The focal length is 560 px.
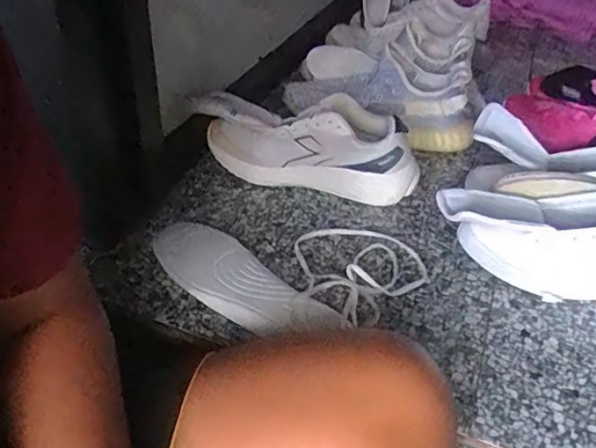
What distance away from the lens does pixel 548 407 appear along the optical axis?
19.96 inches

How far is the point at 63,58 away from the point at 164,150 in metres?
0.18

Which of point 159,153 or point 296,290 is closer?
point 296,290

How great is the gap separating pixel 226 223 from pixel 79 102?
0.23 metres

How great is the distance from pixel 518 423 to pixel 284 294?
24.9 cm

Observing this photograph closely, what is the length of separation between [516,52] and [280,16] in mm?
536

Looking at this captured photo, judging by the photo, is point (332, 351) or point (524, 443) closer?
point (332, 351)

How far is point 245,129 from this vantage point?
2.426 feet

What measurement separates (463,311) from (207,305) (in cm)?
27.4

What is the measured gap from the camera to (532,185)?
65.3 cm

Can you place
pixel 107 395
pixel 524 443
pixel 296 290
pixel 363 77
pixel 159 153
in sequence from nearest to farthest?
pixel 107 395, pixel 524 443, pixel 296 290, pixel 159 153, pixel 363 77

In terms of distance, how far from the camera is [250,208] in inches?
28.33

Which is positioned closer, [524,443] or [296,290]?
[524,443]

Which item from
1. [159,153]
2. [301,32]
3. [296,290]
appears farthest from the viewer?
[301,32]

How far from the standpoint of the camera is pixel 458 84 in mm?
813

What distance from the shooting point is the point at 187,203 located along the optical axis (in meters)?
0.72

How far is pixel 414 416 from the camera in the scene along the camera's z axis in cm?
40.1

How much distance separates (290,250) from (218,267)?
9.4 cm

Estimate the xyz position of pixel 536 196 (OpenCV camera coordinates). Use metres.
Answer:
(0.283, -0.032, 0.654)

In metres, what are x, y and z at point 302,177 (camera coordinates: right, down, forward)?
(0.006, -0.063, 0.745)

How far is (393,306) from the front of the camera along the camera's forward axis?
1.949 feet

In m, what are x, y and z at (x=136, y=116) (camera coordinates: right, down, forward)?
(-0.175, -0.116, 0.604)

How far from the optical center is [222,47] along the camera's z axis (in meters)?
1.29
